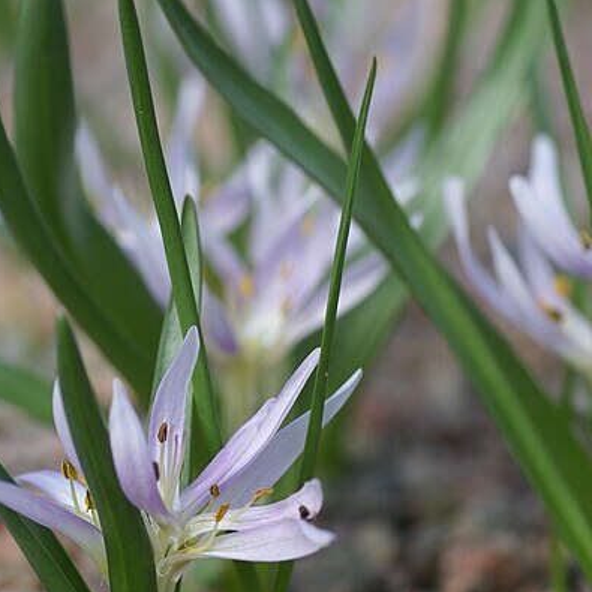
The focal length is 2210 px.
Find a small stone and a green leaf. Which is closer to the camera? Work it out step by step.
Small stone: at (480, 570), depth ≈ 32.9 cm
Green leaf: at (325, 330), depth ≈ 24.0 cm
Comparison: 24.0 < 32.9
Closer: green leaf
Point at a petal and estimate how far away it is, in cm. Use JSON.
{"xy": [41, 513], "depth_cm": 23.3}
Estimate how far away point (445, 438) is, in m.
0.404
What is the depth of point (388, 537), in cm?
35.0
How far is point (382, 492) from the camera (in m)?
0.368
